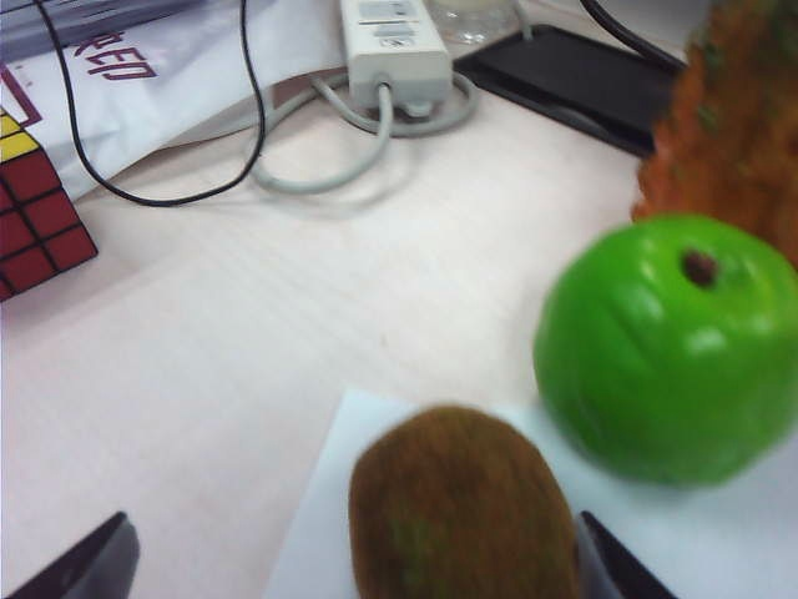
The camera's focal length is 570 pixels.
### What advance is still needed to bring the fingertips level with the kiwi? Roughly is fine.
0.02 meters

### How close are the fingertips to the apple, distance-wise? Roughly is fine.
0.09 meters

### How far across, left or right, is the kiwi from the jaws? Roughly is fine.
0.02 meters to the right

